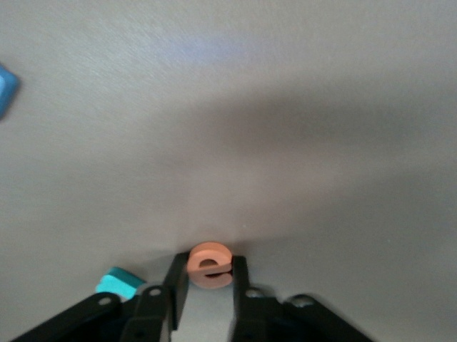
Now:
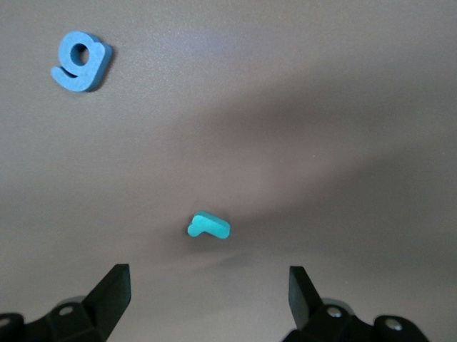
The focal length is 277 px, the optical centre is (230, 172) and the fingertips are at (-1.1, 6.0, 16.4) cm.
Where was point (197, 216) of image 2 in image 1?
[107, 275]
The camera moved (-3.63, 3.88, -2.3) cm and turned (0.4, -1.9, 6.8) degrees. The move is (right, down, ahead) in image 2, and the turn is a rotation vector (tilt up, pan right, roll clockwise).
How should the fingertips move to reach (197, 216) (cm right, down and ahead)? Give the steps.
Match in image 1: (107, 275)
Lens distortion: small
Corrected for the turn = (107, 275) rotated by (-0.4, 1.9, -6.8) degrees = (130, 289)
Parallax in y = 289 − 216 = 73 px
Pixels from centre = 289 − 172 = 117 px
Depth = (focal length × move down − pixels from centre × move ahead) ÷ parallax = (277 × 3.88 − 117 × (-2.3)) ÷ 73 = (1074.76 − (-269.1)) ÷ 73 = 1343.86 ÷ 73 = 18.4 cm
Right of the camera = (x − centre x) × depth ÷ focal length = (197 − 230) × 18.4 ÷ 277 = -2.2 cm
Down from the camera = (y − centre y) × depth ÷ focal length = (216 − 172) × 18.4 ÷ 277 = 2.9 cm
From the fingertips = (right, down, depth) − fingertips = (-2.2, 2.9, 18.4) − (-1.1, 6.0, 16.4) = (-1.1, -3.1, 2.0) cm
Would closing now pinch that exact spot? no
